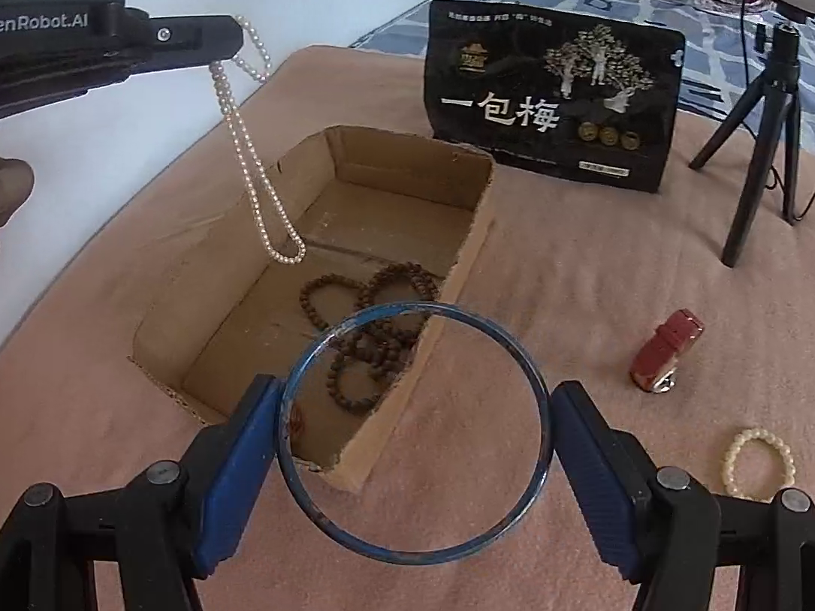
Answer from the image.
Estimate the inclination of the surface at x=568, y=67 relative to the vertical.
10°
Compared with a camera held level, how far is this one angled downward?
54°
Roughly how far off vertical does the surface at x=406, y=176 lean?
10°
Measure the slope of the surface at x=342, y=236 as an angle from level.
2°
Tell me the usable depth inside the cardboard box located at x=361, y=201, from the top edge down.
0.056 metres
